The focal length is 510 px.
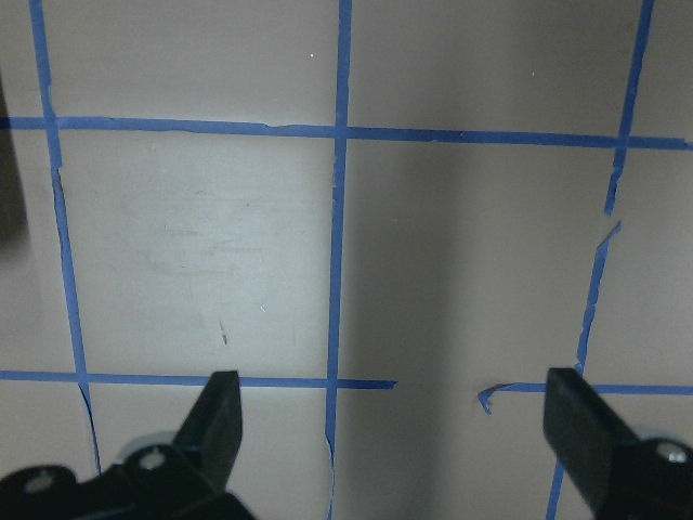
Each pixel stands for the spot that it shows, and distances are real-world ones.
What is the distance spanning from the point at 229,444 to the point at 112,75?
14.89 inches

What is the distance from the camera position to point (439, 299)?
0.47 meters

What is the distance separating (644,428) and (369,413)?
0.929ft

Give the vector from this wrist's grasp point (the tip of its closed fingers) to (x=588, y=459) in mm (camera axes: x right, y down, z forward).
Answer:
(43, 8, -42)

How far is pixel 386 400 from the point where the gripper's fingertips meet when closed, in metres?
0.36

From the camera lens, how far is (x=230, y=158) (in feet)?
1.41

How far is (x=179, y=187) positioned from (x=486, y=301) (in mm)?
295

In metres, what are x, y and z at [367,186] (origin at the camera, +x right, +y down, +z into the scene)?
(0.011, -0.062, 0.440)

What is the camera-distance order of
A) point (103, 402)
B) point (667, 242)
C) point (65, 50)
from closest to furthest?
1. point (65, 50)
2. point (667, 242)
3. point (103, 402)

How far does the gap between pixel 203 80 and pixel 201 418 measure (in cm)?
35.9

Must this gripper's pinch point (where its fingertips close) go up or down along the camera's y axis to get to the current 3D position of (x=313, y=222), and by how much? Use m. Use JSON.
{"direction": "up", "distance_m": 0.070}

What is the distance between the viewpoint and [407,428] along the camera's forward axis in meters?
0.51

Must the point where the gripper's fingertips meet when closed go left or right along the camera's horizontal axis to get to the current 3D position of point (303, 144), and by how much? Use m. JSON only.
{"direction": "left", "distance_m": 0.055}

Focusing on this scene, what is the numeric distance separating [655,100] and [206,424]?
1.481ft

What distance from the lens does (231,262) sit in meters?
0.46

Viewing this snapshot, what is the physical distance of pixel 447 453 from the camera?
52.1cm

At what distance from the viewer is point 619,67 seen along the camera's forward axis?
0.41 m

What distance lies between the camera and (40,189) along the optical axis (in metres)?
0.44

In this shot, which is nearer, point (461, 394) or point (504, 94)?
point (504, 94)

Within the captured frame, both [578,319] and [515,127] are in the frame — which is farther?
[578,319]

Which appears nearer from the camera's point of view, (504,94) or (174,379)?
(504,94)

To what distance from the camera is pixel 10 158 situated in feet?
1.40

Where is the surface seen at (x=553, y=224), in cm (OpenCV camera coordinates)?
(17.7, -3.0, 45.2)

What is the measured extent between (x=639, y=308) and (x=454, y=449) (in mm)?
227

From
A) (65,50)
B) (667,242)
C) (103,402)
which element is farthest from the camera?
(103,402)

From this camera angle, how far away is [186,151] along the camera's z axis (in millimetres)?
428

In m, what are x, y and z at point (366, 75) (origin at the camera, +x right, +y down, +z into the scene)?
(0.009, -0.149, 0.413)
